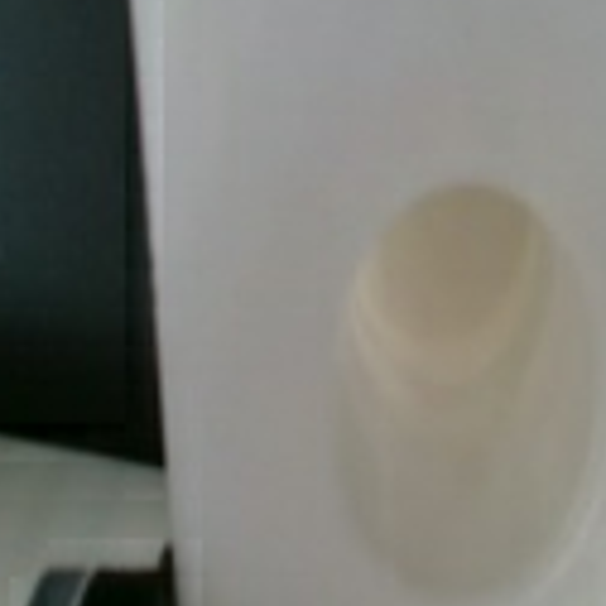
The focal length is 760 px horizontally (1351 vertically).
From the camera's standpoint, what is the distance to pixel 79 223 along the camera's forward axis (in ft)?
0.461

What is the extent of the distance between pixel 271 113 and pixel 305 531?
0.93 inches

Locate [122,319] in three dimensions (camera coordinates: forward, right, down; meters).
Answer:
(0.144, -0.032, 0.002)

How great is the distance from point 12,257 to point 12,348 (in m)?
0.010

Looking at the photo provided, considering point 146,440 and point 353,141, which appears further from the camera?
point 146,440

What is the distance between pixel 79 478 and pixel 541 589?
0.308ft

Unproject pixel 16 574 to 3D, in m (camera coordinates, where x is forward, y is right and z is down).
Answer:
(0.129, -0.045, 0.024)

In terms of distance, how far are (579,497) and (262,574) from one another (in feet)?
0.102

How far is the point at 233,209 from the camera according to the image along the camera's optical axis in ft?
0.223

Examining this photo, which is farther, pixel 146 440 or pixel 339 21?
pixel 146 440

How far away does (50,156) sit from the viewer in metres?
0.138

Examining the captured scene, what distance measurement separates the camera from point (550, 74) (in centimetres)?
6.3

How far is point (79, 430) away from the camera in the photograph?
150 millimetres

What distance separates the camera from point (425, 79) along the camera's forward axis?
6.4 centimetres

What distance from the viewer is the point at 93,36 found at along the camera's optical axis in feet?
0.435

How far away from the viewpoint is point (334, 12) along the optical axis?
0.209ft

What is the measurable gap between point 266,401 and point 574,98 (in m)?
0.032

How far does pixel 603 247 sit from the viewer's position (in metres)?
0.066

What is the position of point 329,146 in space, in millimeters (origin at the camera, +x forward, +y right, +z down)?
(66, 2, -8)

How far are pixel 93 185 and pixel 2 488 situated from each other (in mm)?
33
